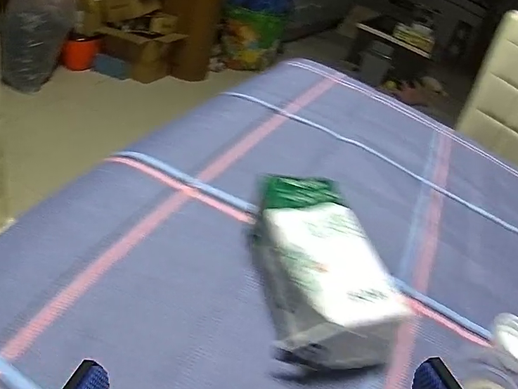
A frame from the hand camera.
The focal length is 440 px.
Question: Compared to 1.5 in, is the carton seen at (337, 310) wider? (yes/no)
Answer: yes

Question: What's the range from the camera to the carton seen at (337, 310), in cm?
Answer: 18 cm

